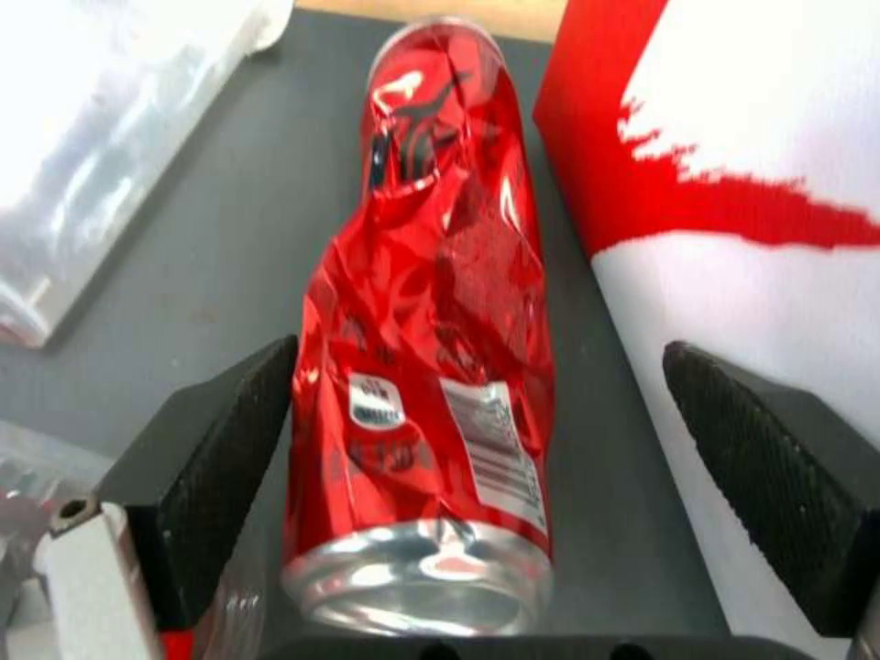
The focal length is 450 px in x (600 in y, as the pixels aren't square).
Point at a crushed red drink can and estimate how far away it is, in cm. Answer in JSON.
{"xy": [417, 533], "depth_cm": 7.4}
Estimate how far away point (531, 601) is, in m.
0.083
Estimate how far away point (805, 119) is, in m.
0.081
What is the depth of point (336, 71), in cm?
20.6
